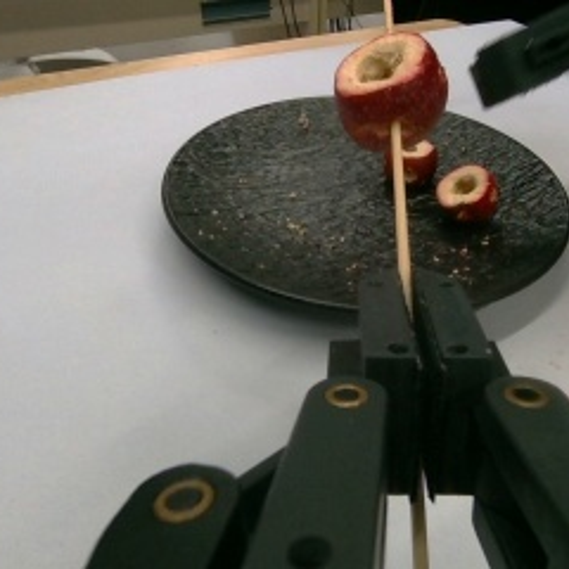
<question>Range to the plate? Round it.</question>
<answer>27 cm.</answer>
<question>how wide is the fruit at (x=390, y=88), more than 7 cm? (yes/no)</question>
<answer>No.</answer>
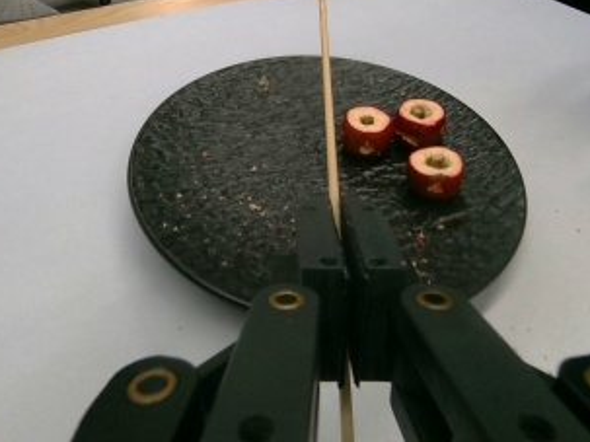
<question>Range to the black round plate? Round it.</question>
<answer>24 cm.</answer>
